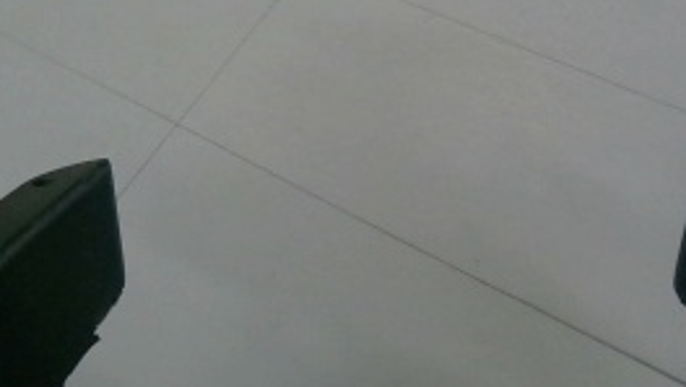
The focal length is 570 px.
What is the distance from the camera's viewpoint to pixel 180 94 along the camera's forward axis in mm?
216

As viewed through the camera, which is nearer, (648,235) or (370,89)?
(648,235)

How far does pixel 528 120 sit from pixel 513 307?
0.225 ft

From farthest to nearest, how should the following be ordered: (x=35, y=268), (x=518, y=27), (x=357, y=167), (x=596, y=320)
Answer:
(x=518, y=27) > (x=357, y=167) > (x=596, y=320) > (x=35, y=268)

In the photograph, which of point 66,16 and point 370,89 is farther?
point 66,16

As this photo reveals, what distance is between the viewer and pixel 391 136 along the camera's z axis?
0.670ft

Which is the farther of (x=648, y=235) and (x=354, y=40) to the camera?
(x=354, y=40)

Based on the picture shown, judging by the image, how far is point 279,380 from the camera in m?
0.17

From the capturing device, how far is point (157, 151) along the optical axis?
0.676 feet

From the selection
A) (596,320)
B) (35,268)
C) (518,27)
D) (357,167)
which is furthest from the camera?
(518,27)

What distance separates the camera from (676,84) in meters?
0.21

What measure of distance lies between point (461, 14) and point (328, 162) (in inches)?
3.35

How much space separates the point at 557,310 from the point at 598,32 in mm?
113

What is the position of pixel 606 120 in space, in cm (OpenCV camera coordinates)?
(9.6, -2.7, 20.3)

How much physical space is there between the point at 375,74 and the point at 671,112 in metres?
0.11

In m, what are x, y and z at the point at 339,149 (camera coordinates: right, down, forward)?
(-0.001, -0.016, 0.203)

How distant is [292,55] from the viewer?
0.22 meters

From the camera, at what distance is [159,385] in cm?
17.5

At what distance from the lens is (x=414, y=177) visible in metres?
0.20

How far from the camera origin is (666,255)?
0.18 meters

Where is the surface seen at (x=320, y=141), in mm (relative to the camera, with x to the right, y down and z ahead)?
(-8, -19, 205)

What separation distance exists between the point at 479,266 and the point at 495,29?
98mm

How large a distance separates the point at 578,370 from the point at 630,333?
0.067 feet
